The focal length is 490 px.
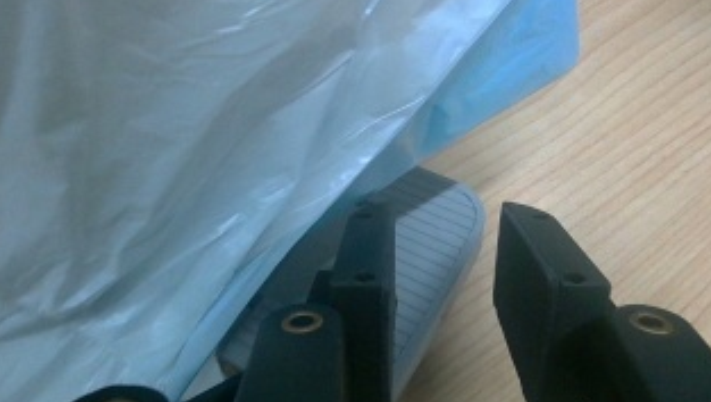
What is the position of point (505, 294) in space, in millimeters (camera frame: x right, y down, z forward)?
(30, 19, 96)

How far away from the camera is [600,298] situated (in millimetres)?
70

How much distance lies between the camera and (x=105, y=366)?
0.058 m

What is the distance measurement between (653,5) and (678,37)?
25 millimetres

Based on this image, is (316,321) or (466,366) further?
(466,366)

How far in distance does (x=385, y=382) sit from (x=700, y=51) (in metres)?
0.204

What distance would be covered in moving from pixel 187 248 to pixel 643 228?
5.47 inches

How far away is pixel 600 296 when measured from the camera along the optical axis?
2.76 inches

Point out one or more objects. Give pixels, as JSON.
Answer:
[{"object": "pale blue plastic bag", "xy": [148, 116]}]

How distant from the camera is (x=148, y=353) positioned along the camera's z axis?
2.58 inches

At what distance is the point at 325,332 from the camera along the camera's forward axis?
0.067m

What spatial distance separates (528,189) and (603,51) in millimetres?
85

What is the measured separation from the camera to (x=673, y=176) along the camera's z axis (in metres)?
0.158

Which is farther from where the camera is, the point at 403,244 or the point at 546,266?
the point at 403,244

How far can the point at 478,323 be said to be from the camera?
0.137 m

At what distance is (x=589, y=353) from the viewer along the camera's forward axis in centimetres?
7.1

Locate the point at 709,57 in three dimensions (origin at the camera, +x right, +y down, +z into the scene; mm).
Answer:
(145, -59, 191)

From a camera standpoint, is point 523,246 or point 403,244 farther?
point 403,244
